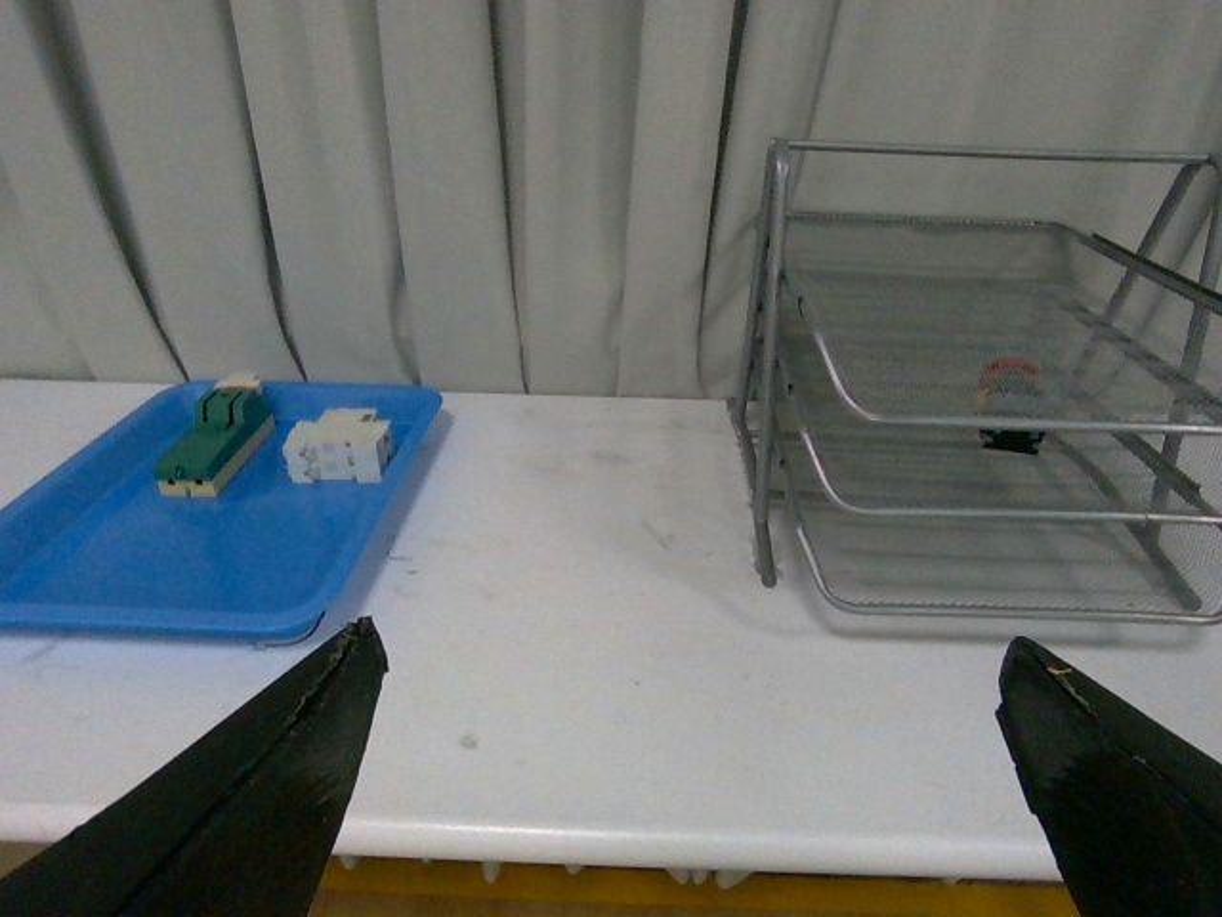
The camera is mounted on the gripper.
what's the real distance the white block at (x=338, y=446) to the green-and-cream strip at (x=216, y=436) 11.4 centimetres.
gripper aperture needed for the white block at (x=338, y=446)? 8.4 centimetres.
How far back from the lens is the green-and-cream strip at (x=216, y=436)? 62.8 centimetres.
